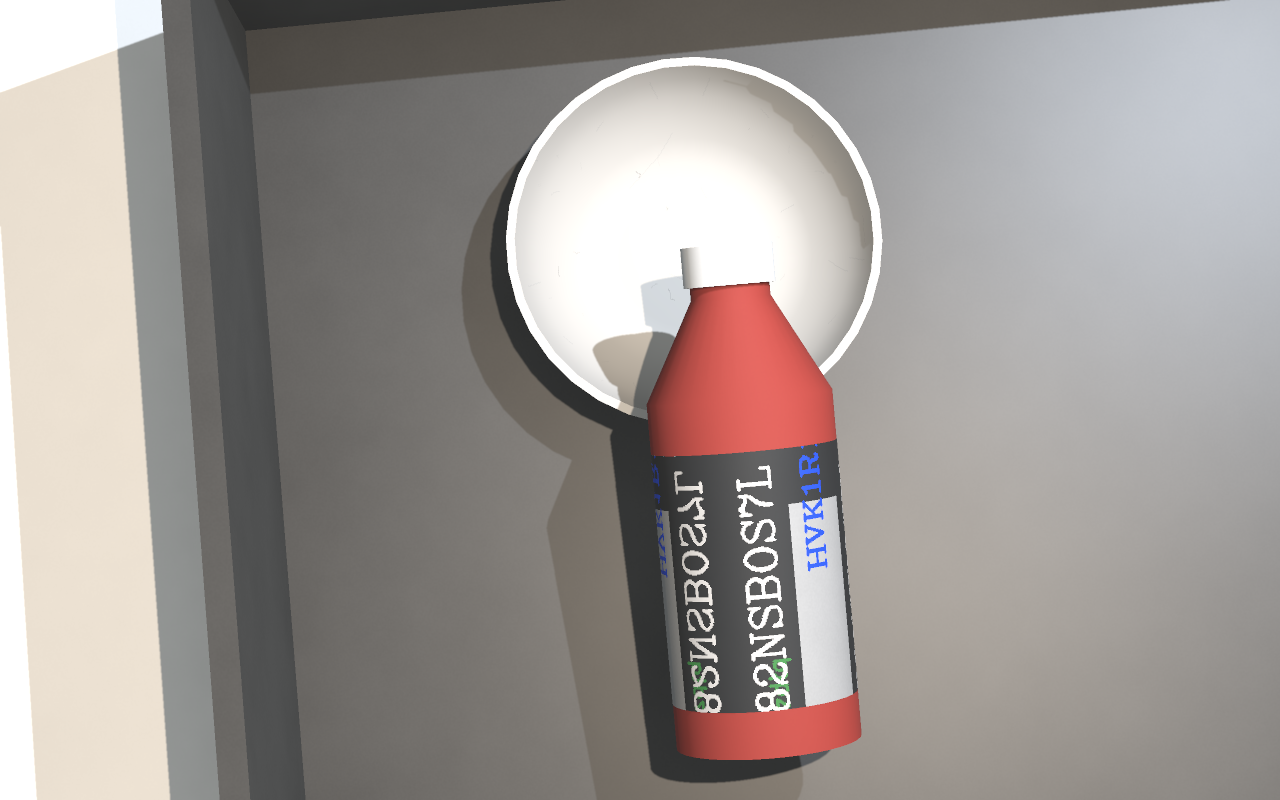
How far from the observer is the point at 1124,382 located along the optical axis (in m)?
0.852

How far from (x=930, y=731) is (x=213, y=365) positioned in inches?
11.06

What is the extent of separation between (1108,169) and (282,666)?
1.112 feet

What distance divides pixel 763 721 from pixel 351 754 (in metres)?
0.159

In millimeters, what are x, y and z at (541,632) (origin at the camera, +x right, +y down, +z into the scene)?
(-34, 81, 840)

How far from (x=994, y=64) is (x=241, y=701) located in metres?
0.356

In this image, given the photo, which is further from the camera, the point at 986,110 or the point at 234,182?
the point at 986,110

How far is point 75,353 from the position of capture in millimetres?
857

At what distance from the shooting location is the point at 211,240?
746mm

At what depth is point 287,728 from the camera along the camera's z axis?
0.806 meters

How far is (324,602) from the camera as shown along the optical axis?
0.841 meters

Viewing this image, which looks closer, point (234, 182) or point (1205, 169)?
point (234, 182)

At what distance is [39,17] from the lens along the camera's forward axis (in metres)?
0.874

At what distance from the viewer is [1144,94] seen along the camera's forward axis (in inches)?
34.10

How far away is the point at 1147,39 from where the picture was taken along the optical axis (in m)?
0.869

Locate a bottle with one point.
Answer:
[750,523]

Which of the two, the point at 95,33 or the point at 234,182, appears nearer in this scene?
the point at 234,182

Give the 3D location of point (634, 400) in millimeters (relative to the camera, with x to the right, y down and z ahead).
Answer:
(-2, 0, 824)
